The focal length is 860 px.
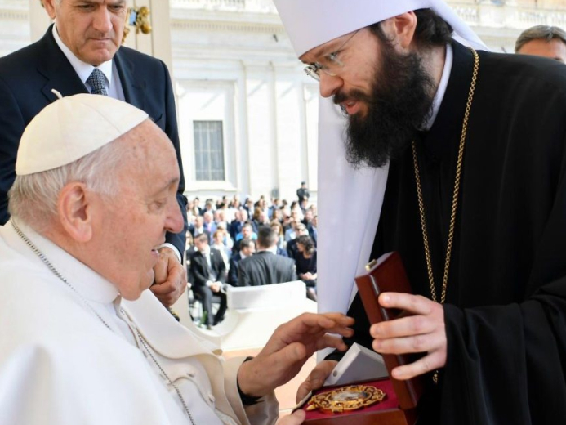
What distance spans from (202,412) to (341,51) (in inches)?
36.7

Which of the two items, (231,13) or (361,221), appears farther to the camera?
(231,13)

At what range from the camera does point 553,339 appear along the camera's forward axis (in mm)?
1709

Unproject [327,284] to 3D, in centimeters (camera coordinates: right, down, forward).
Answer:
(12, 18, 221)

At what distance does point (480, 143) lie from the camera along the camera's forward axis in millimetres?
2016

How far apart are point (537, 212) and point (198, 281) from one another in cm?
978

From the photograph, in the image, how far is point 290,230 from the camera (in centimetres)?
1685

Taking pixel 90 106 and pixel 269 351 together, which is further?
pixel 269 351

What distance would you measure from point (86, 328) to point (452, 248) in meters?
0.91

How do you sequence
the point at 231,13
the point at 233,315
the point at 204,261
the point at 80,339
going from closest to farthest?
the point at 80,339 → the point at 233,315 → the point at 204,261 → the point at 231,13

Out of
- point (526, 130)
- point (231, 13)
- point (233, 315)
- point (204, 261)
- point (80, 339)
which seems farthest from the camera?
point (231, 13)

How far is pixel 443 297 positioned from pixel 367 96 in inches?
20.4

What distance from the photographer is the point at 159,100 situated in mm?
3033

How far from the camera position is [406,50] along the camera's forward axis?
6.88 feet

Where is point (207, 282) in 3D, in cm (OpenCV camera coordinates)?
(-99, 92, 1137)

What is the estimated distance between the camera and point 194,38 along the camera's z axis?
27750 millimetres

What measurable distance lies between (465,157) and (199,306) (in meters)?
9.98

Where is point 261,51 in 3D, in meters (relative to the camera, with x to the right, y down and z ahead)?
(-0.70, -5.31, 28.47)

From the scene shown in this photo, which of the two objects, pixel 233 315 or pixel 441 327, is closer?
pixel 441 327

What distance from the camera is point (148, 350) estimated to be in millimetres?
2071

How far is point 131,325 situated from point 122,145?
528 millimetres

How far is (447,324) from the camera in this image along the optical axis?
5.49 feet

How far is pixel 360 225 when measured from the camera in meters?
2.20
